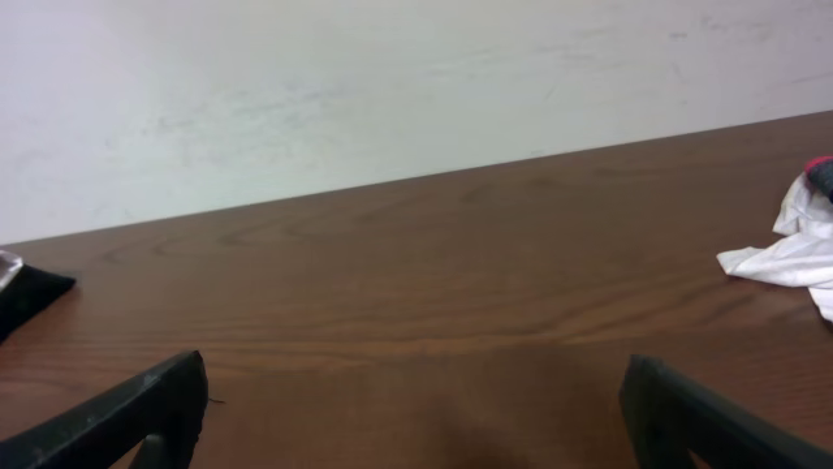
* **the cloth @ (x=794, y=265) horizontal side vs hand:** Right.
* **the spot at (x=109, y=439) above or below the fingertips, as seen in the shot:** Below.
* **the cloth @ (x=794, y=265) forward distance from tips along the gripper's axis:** 19.9 cm.
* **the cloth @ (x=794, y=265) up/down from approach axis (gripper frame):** 7.7 cm down.
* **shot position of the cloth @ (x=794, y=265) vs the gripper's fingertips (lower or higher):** Higher.
